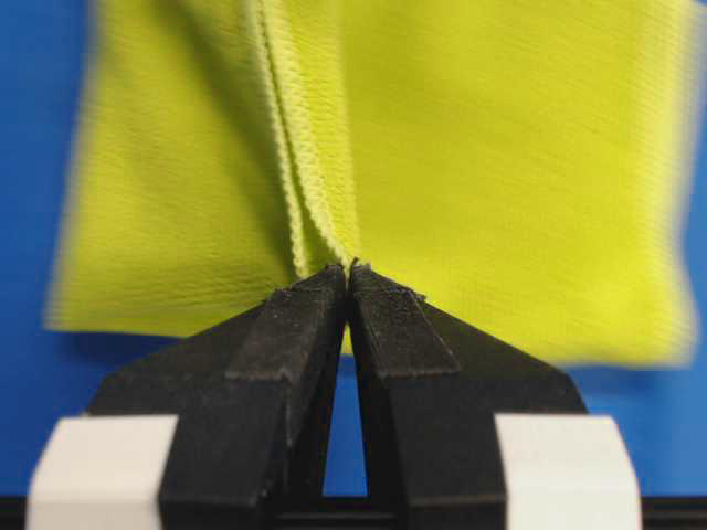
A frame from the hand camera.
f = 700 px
Q1. How far away does point (664, 258) sit from the point where this was shot? Use a full sentence.
A1. From the viewpoint of this photo, point (664, 258) is 182 millimetres away.

Q2. what depth is point (37, 403) at
Use a full sentence.
A2. The camera sees point (37, 403) at a depth of 185 millimetres.

Q3. From this vantage point, how far off is point (352, 454)? Use a full sentence.
A3. Along the camera's viewing axis, point (352, 454) is 183 millimetres out.

Q4. Not the pixel distance, the real one: how far is point (664, 258) from point (37, 403)? Use a full sentence.
A4. Point (664, 258) and point (37, 403) sit about 169 millimetres from each other.

Q5. Estimate the true distance between point (352, 454) and point (265, 261). Use a full sentence.
A5. In the real scene, point (352, 454) and point (265, 261) are separated by 56 millimetres, point to point.

Q6. Now find how far point (170, 152) is from point (172, 76). Use a full sentence.
A6. From point (172, 76) to point (170, 152) it is 20 millimetres.

